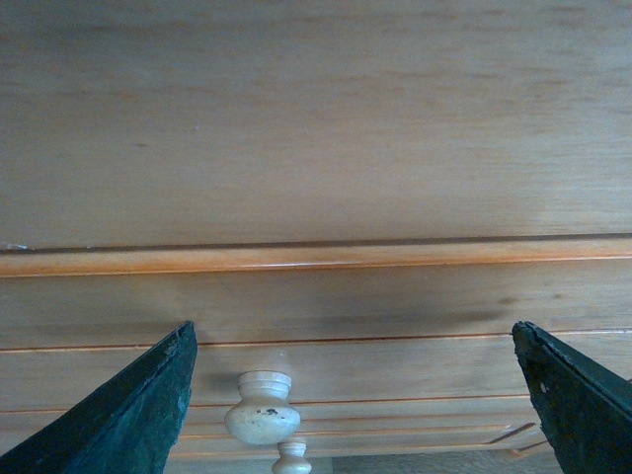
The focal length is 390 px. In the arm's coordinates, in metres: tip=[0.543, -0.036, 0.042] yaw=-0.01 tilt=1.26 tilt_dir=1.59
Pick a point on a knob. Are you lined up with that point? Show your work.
Knob: pixel (262, 406)
Where the gripper would land if lowered vertically: (347, 329)
Error right in the picture ≈ -0.027 m
Error up in the picture ≈ -0.007 m
Picture right, in the arm's axes = (cos(yaw), sin(yaw)) = (cos(-0.01), sin(-0.01)) = (1.000, -0.010)
Picture up, in the arm's axes = (-sin(yaw), cos(yaw)) = (0.010, 1.000)
Move = error right × picture right + error up × picture up = -0.027 × (1.000, -0.010) + (-0.007) × (0.010, 1.000) = (-0.027, -0.007) m
Goal = tip + move = (0.543, -0.036) + (-0.027, -0.007) = (0.516, -0.043) m
Length of the move = √((-0.027)² + (-0.007)²) = 0.028 m
Lined up (within 0.02 m)? 0.028 ≥ 0.02, so no
